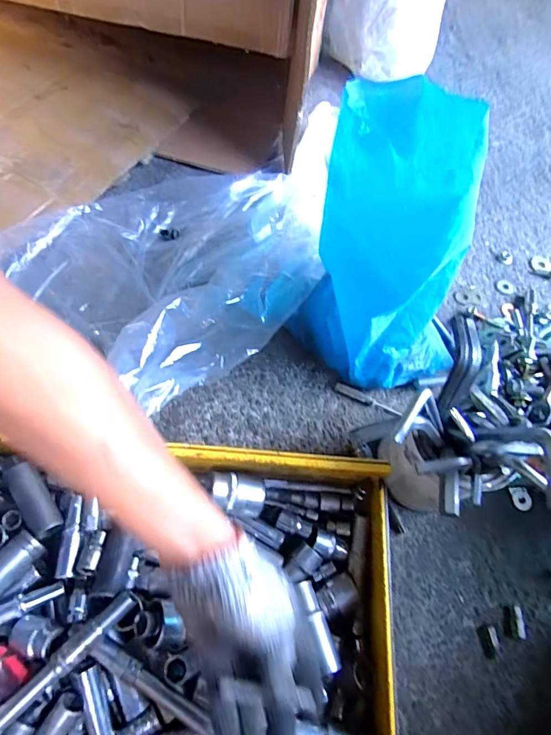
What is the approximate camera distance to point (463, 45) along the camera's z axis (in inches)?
37.87

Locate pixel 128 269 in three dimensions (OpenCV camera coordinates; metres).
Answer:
(-0.217, -0.144, 0.615)

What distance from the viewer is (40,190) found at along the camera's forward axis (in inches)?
26.56

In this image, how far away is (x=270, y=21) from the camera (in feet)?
2.025

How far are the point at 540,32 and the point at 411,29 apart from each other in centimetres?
47.0

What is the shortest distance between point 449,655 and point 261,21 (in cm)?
86.1

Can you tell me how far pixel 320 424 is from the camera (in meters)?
0.536

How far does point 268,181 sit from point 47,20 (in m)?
0.638

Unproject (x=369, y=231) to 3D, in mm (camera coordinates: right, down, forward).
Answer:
(92, -133, 406)

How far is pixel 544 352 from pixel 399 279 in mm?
327

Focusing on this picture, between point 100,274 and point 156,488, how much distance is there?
0.429m

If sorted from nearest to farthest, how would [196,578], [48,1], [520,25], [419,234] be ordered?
[196,578] < [419,234] < [48,1] < [520,25]

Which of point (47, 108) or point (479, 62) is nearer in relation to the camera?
point (47, 108)

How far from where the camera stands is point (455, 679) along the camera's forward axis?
0.424m

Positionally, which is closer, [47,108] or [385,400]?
[385,400]

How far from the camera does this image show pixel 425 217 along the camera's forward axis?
1.110ft

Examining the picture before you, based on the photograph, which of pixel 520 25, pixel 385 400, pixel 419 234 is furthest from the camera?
pixel 520 25

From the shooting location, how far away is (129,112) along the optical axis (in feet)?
2.525

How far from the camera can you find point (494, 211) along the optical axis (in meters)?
0.731

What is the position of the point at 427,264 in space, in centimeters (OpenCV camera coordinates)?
(13.5, -9.1, 36.8)

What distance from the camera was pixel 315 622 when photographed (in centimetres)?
39.7

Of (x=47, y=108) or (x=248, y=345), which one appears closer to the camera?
(x=248, y=345)

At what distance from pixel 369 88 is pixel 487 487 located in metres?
0.429
